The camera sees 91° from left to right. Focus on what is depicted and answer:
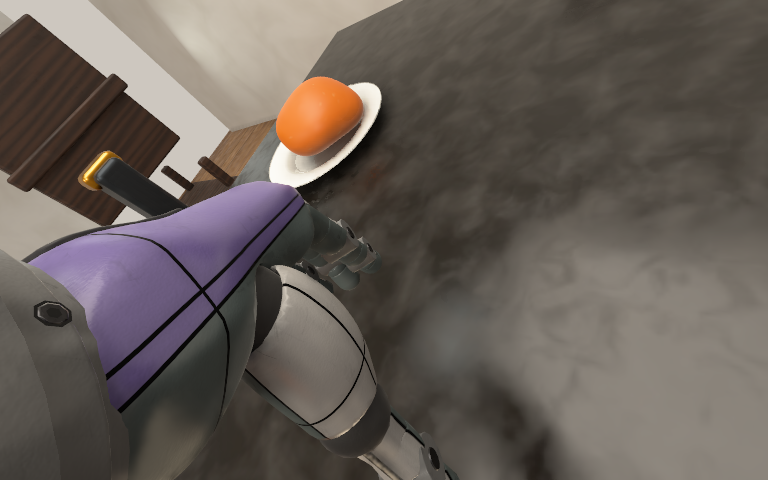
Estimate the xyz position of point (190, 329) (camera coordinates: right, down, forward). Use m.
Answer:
(-0.032, 0.015, 0.062)

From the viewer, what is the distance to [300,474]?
28.4 centimetres

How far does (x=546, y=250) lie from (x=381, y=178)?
221mm

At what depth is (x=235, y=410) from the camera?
0.36m

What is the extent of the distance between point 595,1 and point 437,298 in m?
0.37

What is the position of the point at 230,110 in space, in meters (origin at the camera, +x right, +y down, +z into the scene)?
(-1.370, -1.156, 3.371)

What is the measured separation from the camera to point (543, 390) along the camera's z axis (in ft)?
0.74

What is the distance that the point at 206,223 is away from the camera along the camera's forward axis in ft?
0.27

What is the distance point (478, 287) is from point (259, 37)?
271.8cm

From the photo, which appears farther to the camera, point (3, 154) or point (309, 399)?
point (3, 154)

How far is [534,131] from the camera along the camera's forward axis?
349mm

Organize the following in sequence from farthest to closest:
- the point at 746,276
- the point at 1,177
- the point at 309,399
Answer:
the point at 1,177 → the point at 746,276 → the point at 309,399

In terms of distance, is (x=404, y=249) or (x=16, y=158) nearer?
(x=404, y=249)

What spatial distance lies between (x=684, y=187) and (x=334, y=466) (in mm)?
306

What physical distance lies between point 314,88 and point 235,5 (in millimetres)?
2344

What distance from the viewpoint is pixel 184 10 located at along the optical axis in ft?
8.28

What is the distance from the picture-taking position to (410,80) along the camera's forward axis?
53.9 centimetres

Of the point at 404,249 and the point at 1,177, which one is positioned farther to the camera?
the point at 1,177

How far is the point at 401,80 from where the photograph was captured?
21.84 inches

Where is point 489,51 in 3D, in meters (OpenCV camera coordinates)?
(0.131, -0.233, 0.467)

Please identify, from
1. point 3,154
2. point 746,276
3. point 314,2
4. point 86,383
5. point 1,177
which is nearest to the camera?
point 86,383

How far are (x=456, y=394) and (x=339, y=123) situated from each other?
1.203ft

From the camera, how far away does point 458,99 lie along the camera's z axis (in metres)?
0.45
